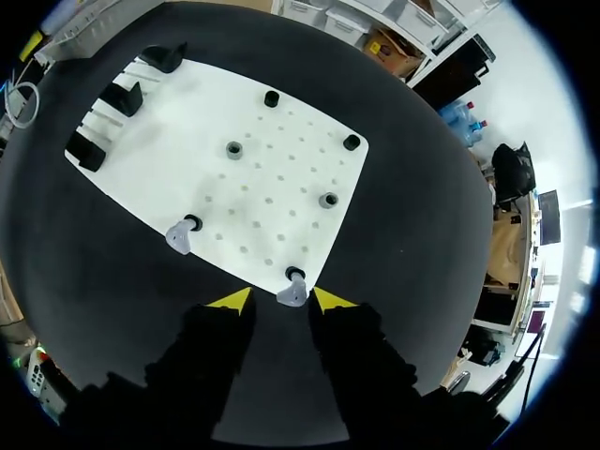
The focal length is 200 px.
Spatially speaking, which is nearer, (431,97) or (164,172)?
(164,172)

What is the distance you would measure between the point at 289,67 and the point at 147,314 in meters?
0.28

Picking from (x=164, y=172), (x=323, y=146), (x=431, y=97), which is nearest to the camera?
(x=164, y=172)

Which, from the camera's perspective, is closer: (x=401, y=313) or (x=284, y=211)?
(x=284, y=211)

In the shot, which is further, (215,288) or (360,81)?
(360,81)

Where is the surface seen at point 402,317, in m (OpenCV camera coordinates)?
(0.122, 0.106, 0.167)

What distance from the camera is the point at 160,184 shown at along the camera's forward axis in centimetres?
12.7

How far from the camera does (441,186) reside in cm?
20.1

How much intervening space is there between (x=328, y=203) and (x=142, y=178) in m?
0.15

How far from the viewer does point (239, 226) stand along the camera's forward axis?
0.14 metres

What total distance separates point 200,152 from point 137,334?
0.550 feet

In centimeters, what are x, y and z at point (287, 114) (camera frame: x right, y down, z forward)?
(-0.1, -9.1, 15.7)

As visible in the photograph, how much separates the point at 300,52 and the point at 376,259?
0.25 meters

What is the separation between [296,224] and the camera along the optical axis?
147 mm

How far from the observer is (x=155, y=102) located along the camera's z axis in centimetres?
13.0

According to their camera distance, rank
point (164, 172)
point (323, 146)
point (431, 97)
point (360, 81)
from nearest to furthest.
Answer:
point (164, 172)
point (323, 146)
point (360, 81)
point (431, 97)

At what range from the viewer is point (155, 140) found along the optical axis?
0.13 m

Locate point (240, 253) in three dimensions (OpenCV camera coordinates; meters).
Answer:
(-0.034, 0.025, 0.136)

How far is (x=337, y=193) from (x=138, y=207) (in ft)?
0.53

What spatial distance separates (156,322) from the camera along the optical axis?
119 millimetres

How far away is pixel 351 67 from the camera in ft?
0.63

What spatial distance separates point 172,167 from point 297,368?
199 millimetres

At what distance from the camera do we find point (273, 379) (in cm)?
13.3
